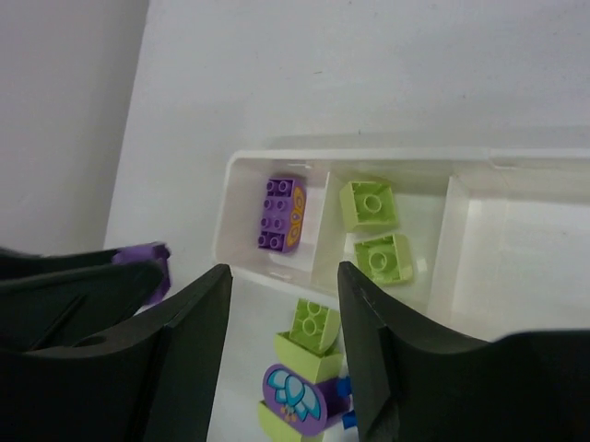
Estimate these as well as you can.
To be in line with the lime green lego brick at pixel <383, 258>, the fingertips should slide 6.4 centimetres right.
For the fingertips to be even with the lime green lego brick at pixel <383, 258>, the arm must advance 5.9 centimetres.
